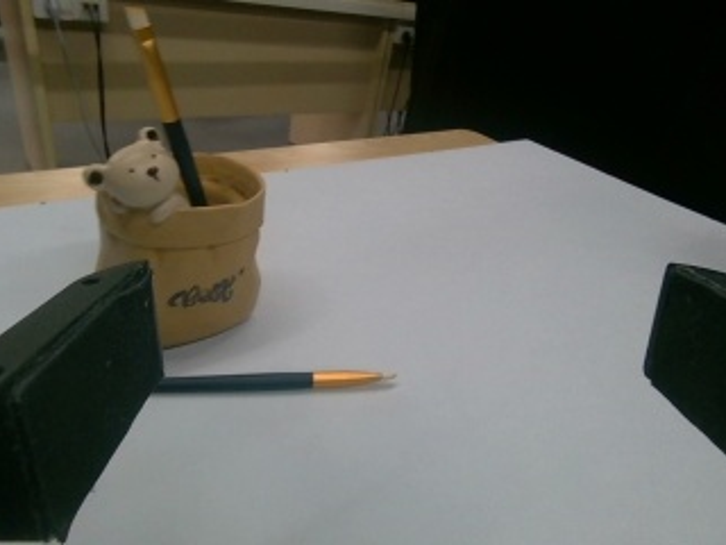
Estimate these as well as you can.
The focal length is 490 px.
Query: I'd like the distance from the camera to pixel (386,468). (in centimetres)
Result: Around 21.1 cm.
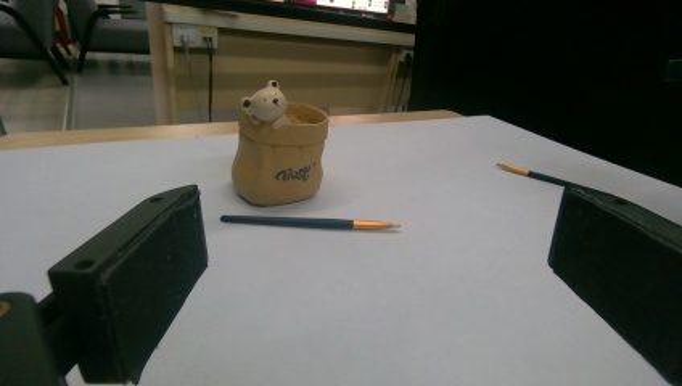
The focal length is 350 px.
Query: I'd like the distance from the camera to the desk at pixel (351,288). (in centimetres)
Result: Around 24.0 cm.
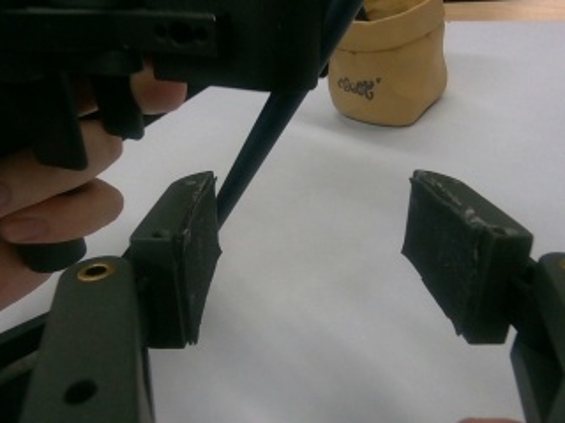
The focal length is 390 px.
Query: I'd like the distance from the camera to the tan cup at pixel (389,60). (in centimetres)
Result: Around 24.0 cm.
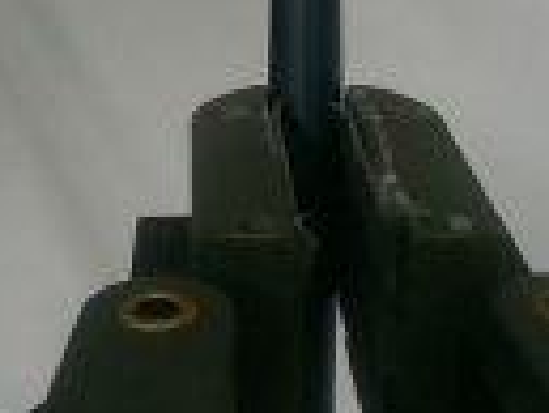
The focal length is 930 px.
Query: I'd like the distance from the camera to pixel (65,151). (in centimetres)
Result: Around 23.1 cm.
